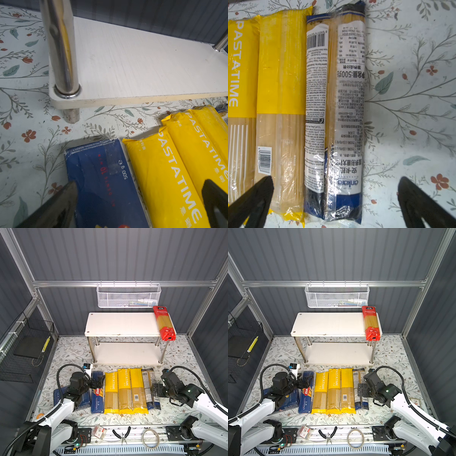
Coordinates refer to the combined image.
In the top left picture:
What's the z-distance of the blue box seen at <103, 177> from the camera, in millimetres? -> 154mm
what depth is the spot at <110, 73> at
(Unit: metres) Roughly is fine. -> 0.21m
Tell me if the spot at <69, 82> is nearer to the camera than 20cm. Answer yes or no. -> yes
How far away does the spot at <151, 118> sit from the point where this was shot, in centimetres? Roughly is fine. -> 26cm
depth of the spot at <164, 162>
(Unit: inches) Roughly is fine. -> 7in
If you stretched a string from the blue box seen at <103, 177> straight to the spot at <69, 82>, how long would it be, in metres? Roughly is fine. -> 0.11m
